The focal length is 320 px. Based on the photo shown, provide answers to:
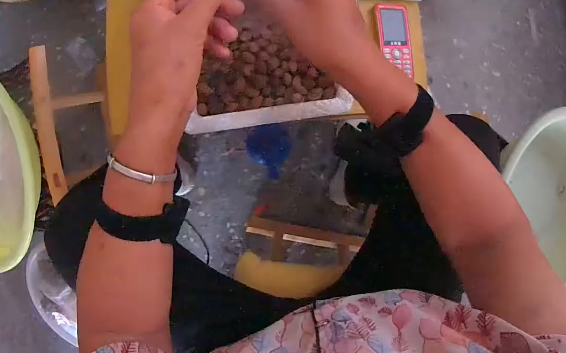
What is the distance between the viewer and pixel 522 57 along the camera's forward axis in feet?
2.666

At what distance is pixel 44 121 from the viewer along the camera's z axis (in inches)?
15.94

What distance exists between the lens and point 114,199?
9.19 inches

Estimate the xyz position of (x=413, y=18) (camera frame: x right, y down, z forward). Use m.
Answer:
(0.214, -0.256, 0.443)

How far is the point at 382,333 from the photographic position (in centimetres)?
27.0

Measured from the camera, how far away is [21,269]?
2.121 feet

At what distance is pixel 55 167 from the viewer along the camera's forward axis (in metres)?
0.426

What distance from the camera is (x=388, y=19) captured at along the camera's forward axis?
441 millimetres

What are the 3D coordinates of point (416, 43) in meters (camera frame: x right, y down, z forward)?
(0.215, -0.211, 0.449)

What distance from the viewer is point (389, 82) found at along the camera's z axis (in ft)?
0.796

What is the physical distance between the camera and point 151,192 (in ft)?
0.795

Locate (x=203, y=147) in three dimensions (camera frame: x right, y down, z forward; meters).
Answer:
(-0.195, -0.070, 0.767)

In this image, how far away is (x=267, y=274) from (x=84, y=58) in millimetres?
699
